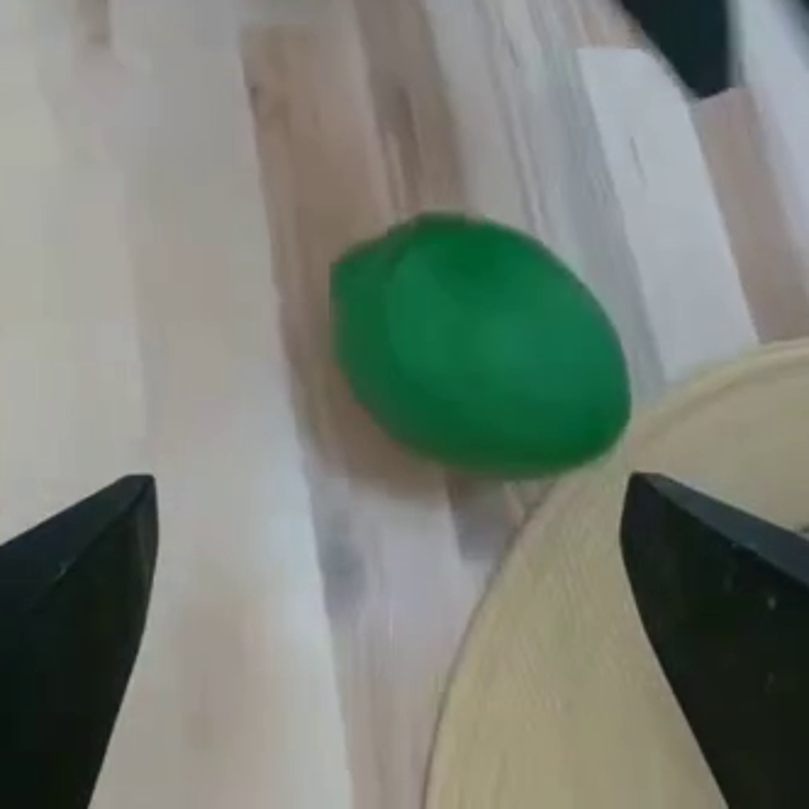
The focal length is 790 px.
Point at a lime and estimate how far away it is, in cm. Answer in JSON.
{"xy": [481, 347], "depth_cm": 20.3}
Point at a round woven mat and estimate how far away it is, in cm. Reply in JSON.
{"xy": [566, 651], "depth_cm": 23.9}
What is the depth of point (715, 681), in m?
0.085
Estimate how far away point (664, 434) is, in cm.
26.9
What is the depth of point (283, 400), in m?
0.243
